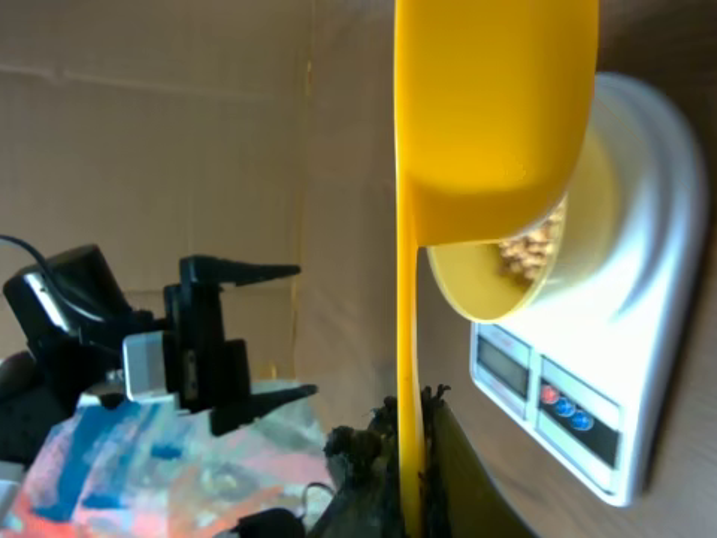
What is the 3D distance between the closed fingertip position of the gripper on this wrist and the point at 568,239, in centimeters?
13.6

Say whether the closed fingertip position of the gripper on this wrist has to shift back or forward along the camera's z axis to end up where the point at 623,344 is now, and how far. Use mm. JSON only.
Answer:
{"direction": "forward", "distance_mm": 134}

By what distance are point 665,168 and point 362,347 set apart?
50.2cm

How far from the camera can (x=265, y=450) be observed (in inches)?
45.93

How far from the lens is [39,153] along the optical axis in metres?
0.898

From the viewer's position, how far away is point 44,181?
910mm

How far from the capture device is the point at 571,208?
0.628ft

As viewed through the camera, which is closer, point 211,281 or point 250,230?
point 211,281

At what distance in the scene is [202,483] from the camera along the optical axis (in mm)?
1136

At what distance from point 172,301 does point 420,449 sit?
0.348 m

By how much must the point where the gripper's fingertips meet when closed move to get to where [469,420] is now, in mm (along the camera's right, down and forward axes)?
(87, 94, 310)

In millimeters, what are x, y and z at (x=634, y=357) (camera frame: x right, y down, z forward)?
(133, 43, 224)

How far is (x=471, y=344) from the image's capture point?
0.404 metres

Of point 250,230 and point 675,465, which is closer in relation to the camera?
point 675,465

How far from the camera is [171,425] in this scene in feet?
3.565

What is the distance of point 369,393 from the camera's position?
63.8 cm

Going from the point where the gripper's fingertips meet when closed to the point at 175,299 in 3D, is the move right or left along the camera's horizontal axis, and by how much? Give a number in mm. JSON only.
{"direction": "left", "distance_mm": 148}

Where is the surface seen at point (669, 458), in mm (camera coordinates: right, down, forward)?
(155, 95, 229)

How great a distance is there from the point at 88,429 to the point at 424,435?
1.155 meters

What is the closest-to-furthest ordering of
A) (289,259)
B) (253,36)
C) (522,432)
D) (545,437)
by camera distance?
(545,437), (522,432), (253,36), (289,259)

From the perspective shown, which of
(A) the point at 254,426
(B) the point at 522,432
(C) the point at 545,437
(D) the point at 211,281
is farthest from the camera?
(A) the point at 254,426

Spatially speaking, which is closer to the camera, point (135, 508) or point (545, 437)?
point (545, 437)

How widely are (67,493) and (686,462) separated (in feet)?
3.923

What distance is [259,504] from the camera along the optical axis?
3.885 feet

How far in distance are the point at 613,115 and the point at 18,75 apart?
98.7 centimetres

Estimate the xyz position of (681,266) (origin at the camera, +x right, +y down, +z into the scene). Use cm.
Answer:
(14.5, -0.1, 20.5)

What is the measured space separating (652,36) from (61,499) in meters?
1.276
